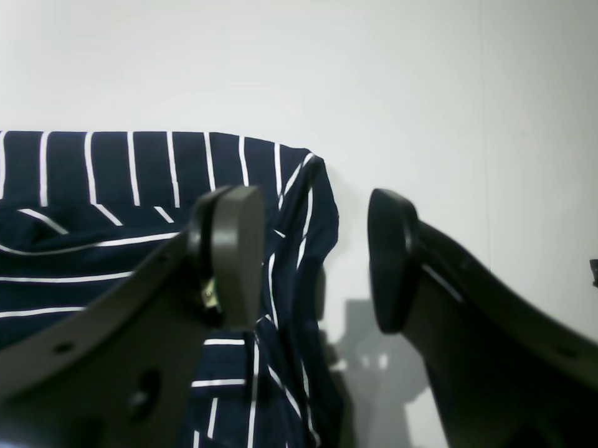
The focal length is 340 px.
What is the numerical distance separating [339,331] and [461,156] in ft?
0.651

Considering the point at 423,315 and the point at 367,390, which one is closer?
the point at 423,315

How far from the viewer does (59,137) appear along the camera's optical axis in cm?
25.5

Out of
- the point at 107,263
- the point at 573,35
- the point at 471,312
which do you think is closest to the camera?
the point at 471,312

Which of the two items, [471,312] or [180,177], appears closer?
[471,312]

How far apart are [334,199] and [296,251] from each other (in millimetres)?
60

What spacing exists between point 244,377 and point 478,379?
215 millimetres

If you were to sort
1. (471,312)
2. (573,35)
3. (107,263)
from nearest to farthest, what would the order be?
1. (471,312)
2. (107,263)
3. (573,35)

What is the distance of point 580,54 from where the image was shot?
0.360 metres

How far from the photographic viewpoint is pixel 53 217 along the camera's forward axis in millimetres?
247

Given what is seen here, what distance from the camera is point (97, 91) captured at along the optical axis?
0.876 ft

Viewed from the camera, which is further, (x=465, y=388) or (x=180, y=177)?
(x=180, y=177)

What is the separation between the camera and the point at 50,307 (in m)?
0.239

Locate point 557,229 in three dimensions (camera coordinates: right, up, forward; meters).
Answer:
(0.257, -0.006, 0.327)

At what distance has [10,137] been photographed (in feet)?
0.818

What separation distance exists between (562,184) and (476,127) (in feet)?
0.360

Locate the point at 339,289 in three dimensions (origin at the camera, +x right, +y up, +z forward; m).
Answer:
(0.034, -0.055, 0.283)

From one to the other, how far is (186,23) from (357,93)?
0.155m

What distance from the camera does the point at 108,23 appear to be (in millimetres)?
274

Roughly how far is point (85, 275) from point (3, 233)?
59 millimetres

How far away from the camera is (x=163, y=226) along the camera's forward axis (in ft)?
0.849

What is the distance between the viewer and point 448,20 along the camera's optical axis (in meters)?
0.334

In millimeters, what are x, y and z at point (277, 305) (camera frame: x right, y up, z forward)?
(-16, -60, 255)
